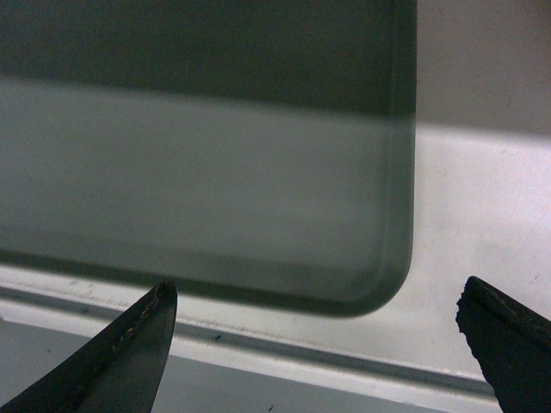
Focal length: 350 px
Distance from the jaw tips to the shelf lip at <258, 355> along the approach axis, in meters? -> ~0.029 meters.
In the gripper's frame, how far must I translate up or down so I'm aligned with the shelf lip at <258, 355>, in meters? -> Down by 0.068 meters.
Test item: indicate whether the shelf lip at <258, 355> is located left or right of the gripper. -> Left.
